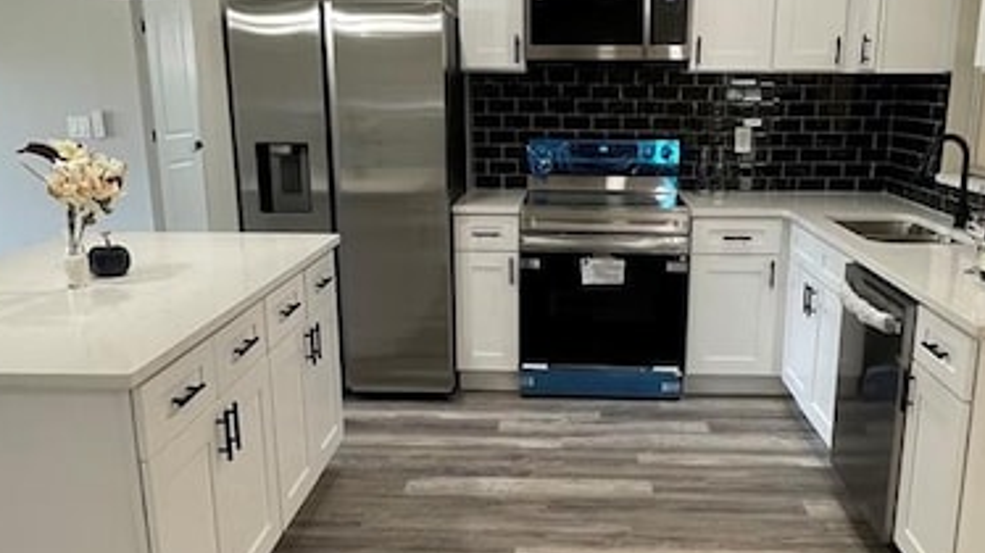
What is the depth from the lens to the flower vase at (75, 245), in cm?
257.1
